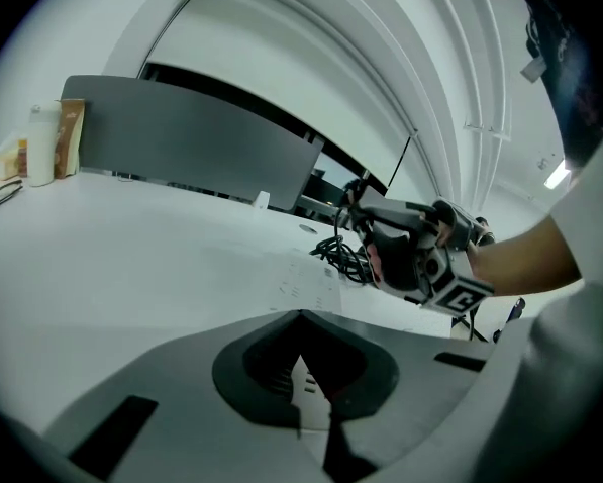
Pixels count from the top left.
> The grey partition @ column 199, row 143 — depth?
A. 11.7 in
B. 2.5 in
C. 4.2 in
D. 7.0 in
A
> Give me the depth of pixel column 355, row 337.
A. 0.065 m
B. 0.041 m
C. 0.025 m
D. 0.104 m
A
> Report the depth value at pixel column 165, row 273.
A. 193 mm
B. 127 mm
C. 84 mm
B
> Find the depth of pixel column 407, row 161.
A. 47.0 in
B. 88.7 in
A
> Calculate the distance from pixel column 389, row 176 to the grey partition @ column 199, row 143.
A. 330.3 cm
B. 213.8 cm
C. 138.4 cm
C
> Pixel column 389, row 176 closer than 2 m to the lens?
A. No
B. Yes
B
